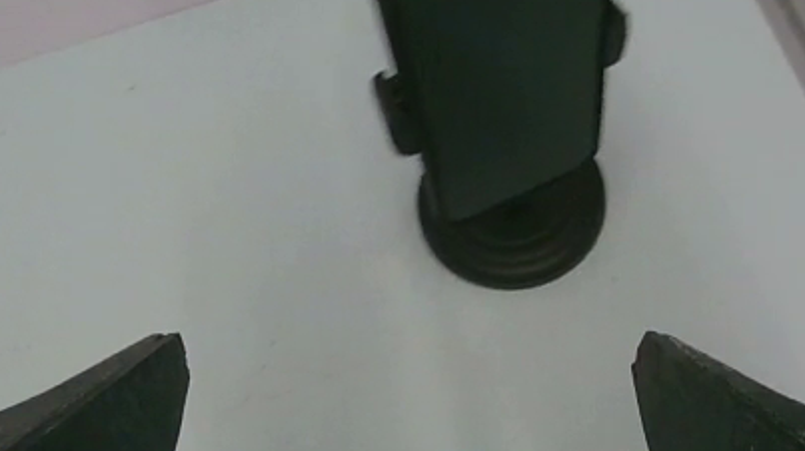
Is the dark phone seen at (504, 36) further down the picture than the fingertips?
No.
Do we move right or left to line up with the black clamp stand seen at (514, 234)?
I'm going with right.
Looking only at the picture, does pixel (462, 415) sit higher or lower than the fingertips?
Pixel (462, 415) is lower in the picture.
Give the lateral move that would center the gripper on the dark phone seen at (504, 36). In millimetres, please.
It comes to 29 mm to the right.
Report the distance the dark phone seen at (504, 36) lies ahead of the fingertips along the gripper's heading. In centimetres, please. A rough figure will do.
13 cm more.
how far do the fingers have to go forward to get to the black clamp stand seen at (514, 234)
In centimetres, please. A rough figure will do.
Roughly 21 cm ahead of the tips.
